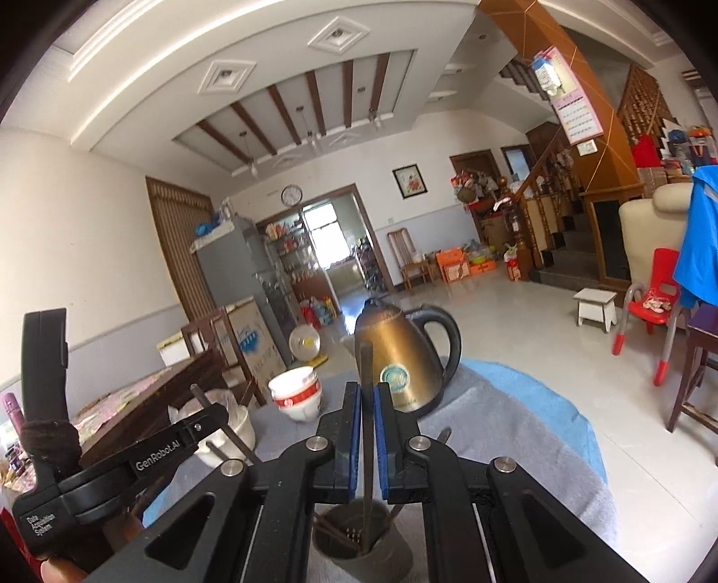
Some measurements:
**Question:** At what distance from the camera does the spot at pixel 410,282 appear? A rough figure will do.
**Answer:** Around 4.5 m.

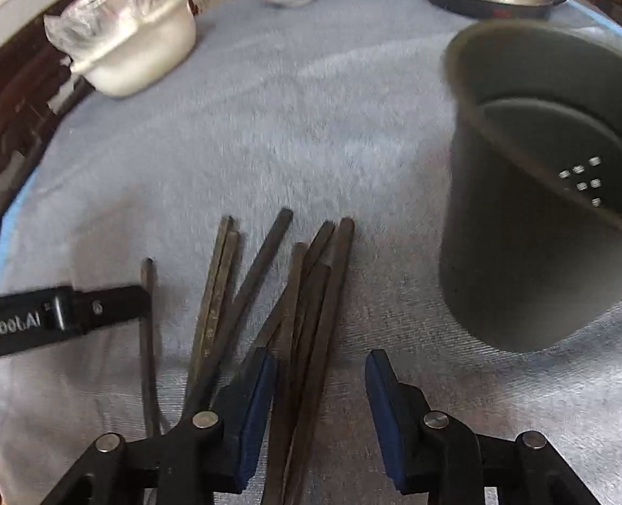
**Question:** At what distance from the camera does the spot at pixel 154,82 appear? A rough figure will do.
**Answer:** Around 0.3 m.

